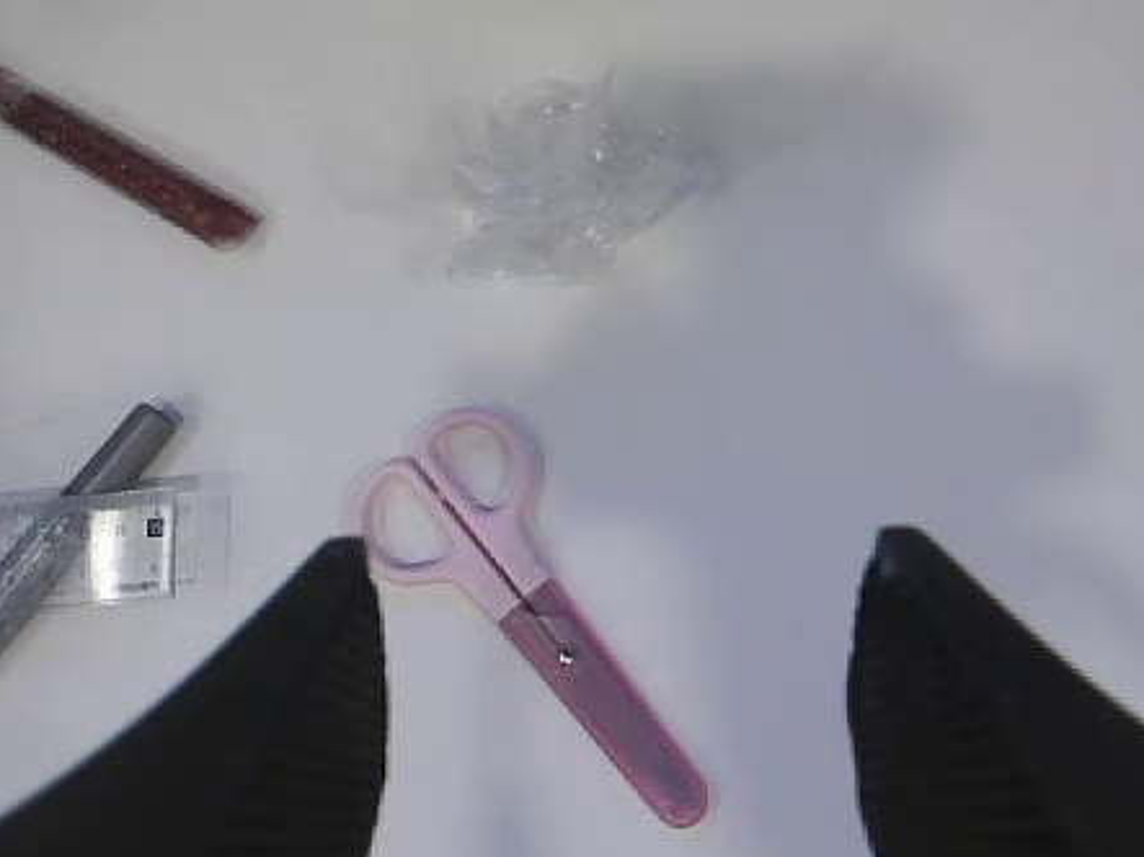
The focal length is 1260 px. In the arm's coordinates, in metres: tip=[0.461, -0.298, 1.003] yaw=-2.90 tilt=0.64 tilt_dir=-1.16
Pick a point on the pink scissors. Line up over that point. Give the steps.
Pink scissors: at (538, 625)
Going straight down, the gripper lands at: (701, 564)
Gap right in the picture ≈ -0.043 m
Gap up in the picture ≈ -0.015 m
Picture right, in the arm's axes = (cos(yaw), sin(yaw)) = (cos(-2.90), sin(-2.90)) = (-0.971, -0.239)
Picture up, in the arm's axes = (-sin(yaw), cos(yaw)) = (0.239, -0.971)
Move = gap right * picture right + gap up * picture up = -0.043 * (-0.971, -0.239) + (-0.015) * (0.239, -0.971) = (0.038, 0.025) m
New position = tip + move = (0.461, -0.298) + (0.038, 0.025) = (0.499, -0.273) m
Length of the move = sqrt(0.038^2 + 0.025^2) = 0.045 m
Lined up already (within 0.02 m)? 0.045 >= 0.02, so no
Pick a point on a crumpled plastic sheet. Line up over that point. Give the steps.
Crumpled plastic sheet: at (553, 184)
Going straight down, the gripper lands at: (701, 564)
Gap right in the picture ≈ -0.041 m
Gap up in the picture ≈ 0.109 m
Picture right, in the arm's axes = (cos(yaw), sin(yaw)) = (cos(-2.90), sin(-2.90)) = (-0.971, -0.239)
Picture up, in the arm's axes = (-sin(yaw), cos(yaw)) = (0.239, -0.971)
Move = gap right * picture right + gap up * picture up = -0.041 * (-0.971, -0.239) + 0.109 * (0.239, -0.971) = (0.066, -0.096) m
New position = tip + move = (0.461, -0.298) + (0.066, -0.096) = (0.527, -0.394) m
Length of the move = sqrt(0.066^2 + (-0.096)^2) = 0.116 m
Lined up already (within 0.02 m)? 0.116 >= 0.02, so no
